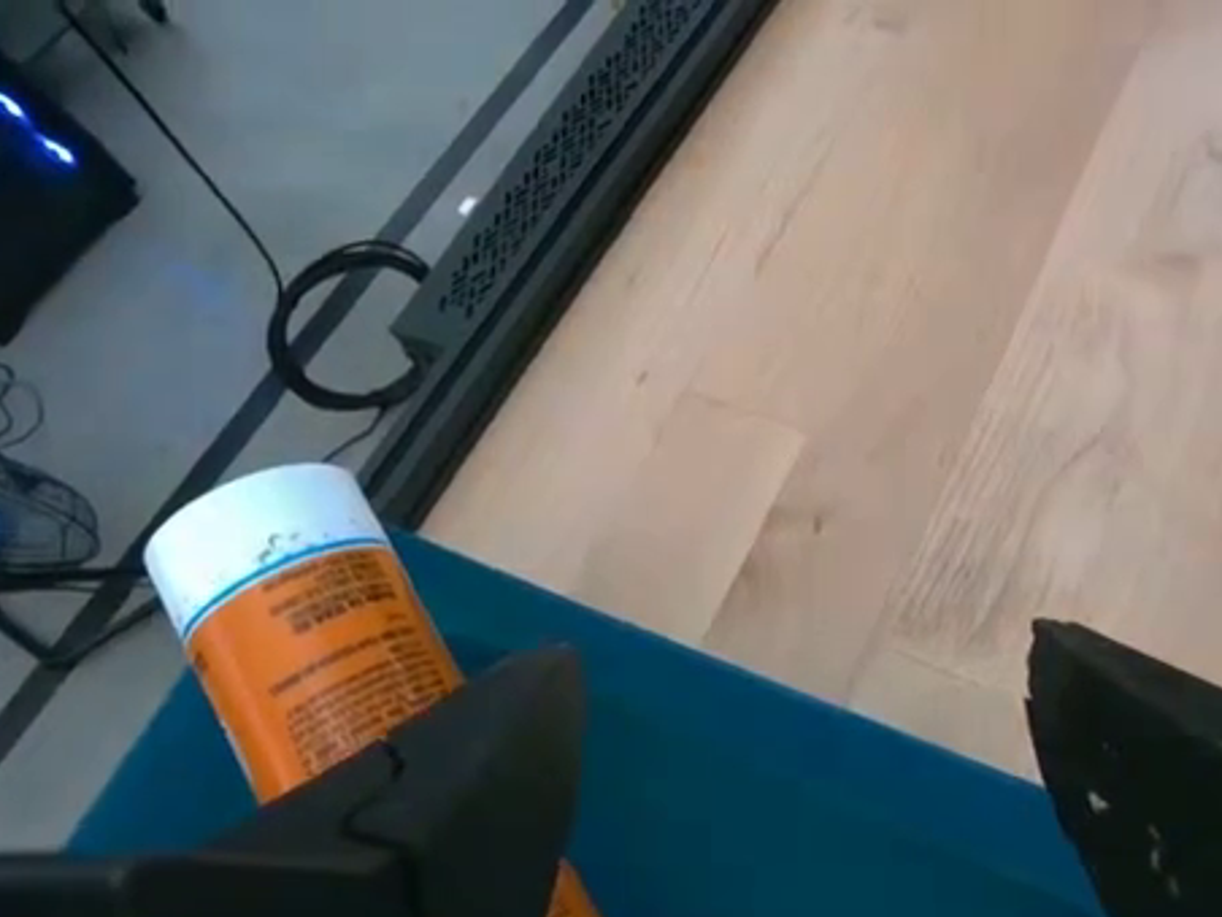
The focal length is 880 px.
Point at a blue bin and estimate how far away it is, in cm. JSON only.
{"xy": [798, 842], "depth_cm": 23.1}
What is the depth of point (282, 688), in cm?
17.5
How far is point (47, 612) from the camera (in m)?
1.493
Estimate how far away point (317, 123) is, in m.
1.948
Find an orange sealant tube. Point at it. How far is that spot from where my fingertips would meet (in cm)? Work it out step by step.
Where the fingertips would meet: pixel (799, 649), depth ≈ 11.0 cm
Orange sealant tube: pixel (312, 639), depth ≈ 17.9 cm
Forward = object depth − fingertip depth = 17.9 − 11.0 = 6.9 cm
Right of the fingertips ≈ -9.3 cm
Down from the fingertips ≈ 1.0 cm
Distance = √(forward² + right² + down²) = √(6.9² + (-9.3)² + 1.0²) = 11.6 cm
